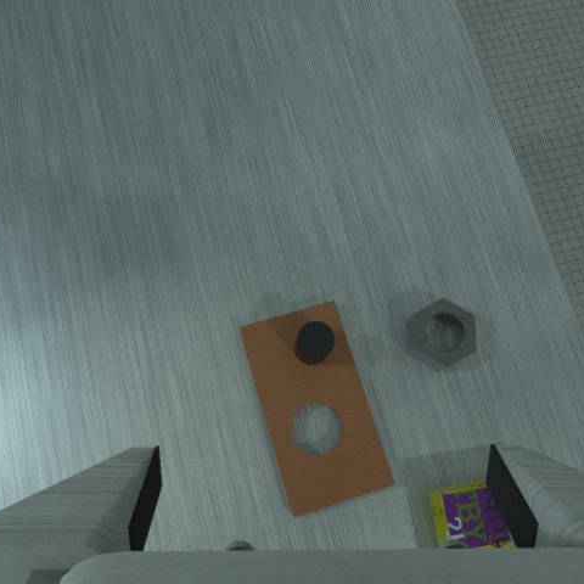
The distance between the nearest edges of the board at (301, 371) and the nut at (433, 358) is 3 centimetres.
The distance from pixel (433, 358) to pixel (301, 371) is 7 centimetres.
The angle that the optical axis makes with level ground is 75°.
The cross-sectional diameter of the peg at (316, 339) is 2 centimetres.
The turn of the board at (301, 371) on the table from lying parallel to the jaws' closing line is 73°.
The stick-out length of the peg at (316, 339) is 2 centimetres.
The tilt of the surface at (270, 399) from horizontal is 0°.
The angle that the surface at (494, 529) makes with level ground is 0°.
